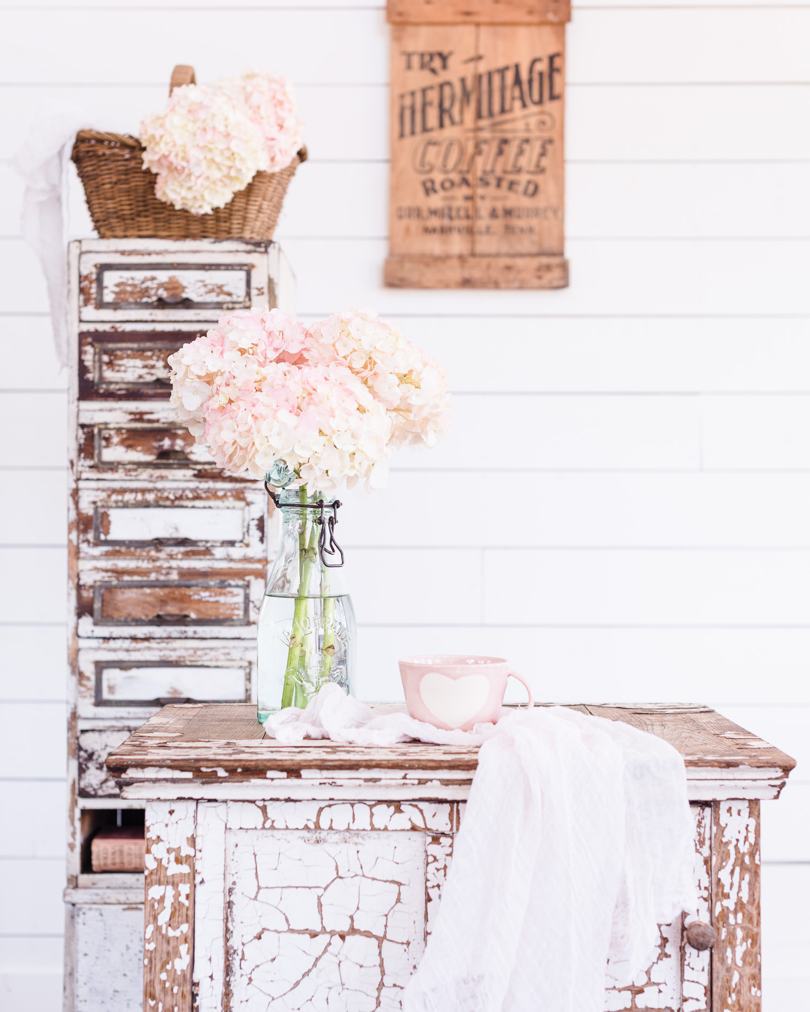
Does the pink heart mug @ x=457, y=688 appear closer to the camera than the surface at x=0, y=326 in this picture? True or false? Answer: True
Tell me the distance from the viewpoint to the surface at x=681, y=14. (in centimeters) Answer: 224.3 cm
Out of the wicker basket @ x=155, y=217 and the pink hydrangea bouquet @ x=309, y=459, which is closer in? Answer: The pink hydrangea bouquet
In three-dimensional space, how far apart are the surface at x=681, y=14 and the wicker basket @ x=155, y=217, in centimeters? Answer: 103.3 cm
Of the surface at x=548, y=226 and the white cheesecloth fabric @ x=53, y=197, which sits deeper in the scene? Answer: The surface at x=548, y=226
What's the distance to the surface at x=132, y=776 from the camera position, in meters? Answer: 1.192 m
